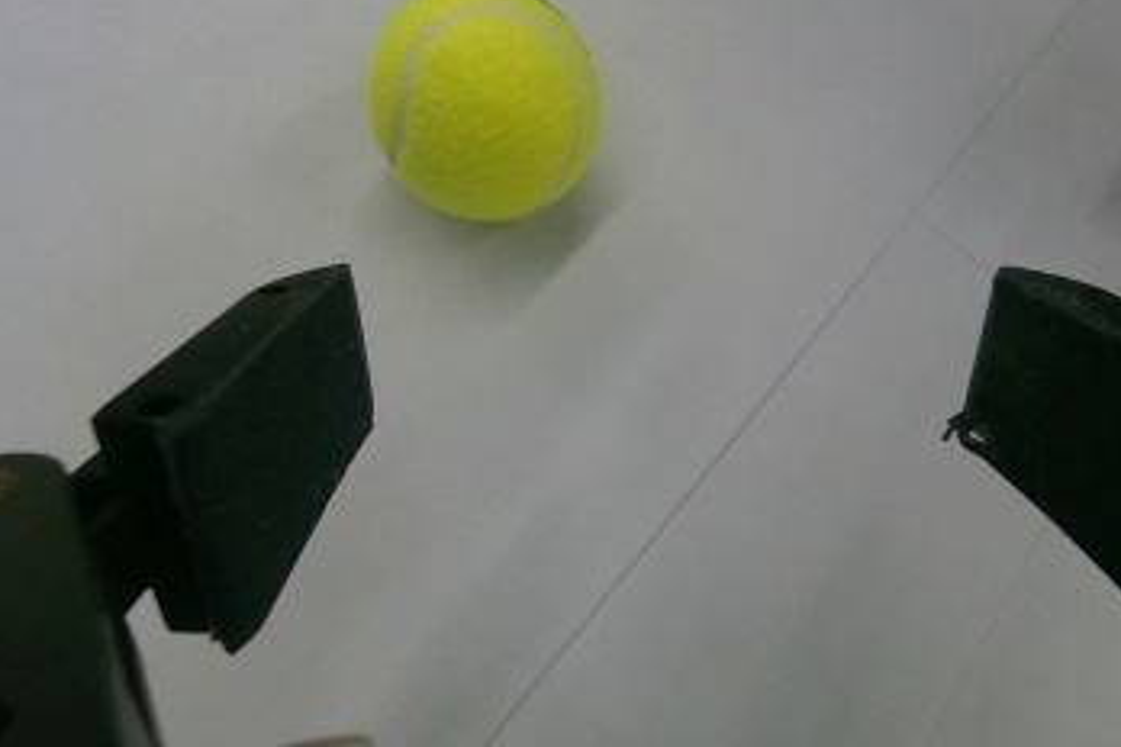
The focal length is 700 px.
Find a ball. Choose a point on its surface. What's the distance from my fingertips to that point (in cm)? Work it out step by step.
Where the fingertips would meet: at (656, 330), depth ≈ 10.8 cm
Ball: at (484, 101), depth ≈ 17.6 cm
Ahead = object depth − fingertip depth = 17.6 − 10.8 = 6.8 cm
Right of the fingertips ≈ -4.0 cm
Down from the fingertips ≈ -6.1 cm
Straight-line distance = √(ahead² + right² + down²) = √(6.8² + (-4.0)² + (-6.1)²) = 10.0 cm
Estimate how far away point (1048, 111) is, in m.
0.285
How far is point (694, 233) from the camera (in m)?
0.238
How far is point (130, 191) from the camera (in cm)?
21.5
